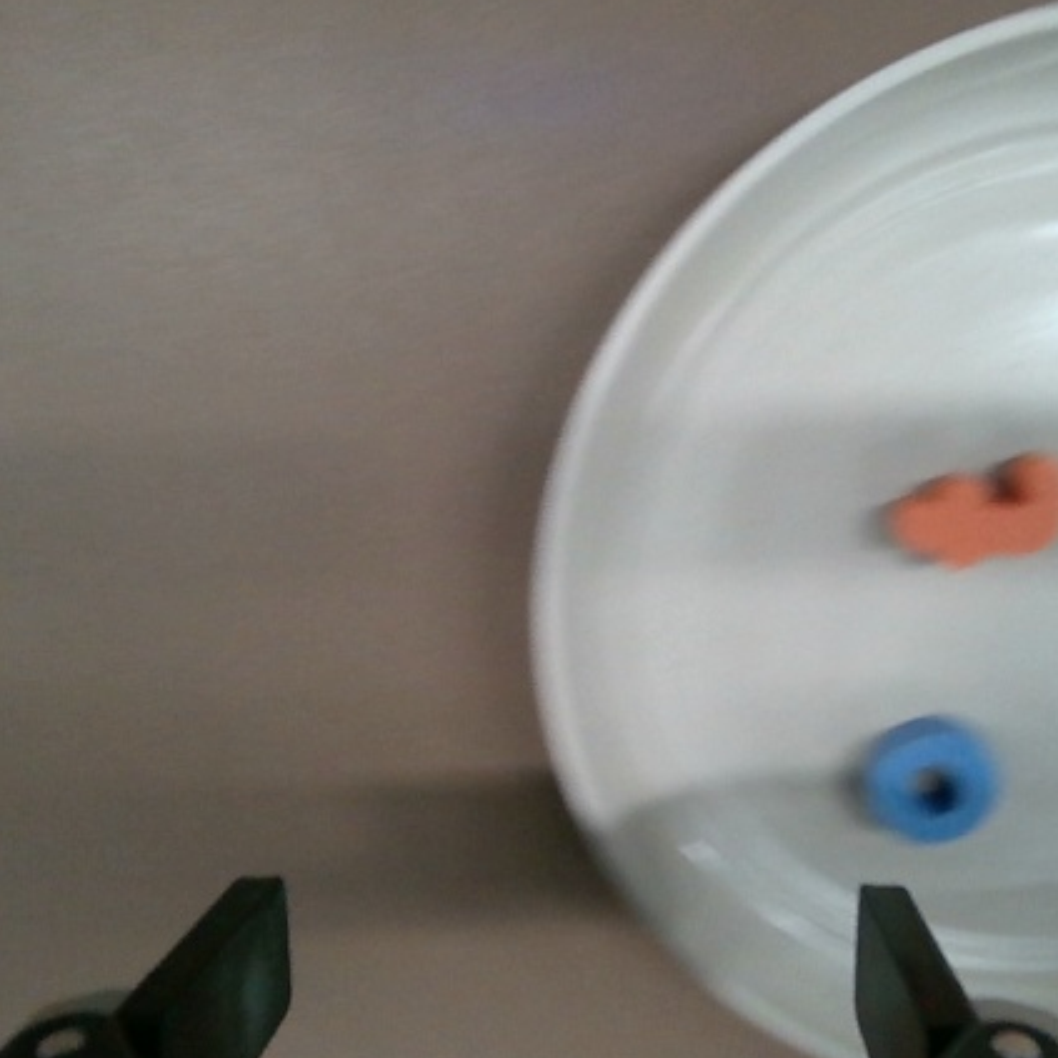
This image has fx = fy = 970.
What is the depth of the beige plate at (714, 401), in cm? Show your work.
Actual size ≈ 18.0 cm
Opposite edges: (984, 28), (984, 999)
Size in the image = 999 - 28 = 971 px
Distance from the camera = focal length · actual size / size in the image = 970 · 18.0 / 971 = 18.0 cm
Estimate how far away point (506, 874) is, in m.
0.210
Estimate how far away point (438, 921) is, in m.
0.213
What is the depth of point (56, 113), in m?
0.177
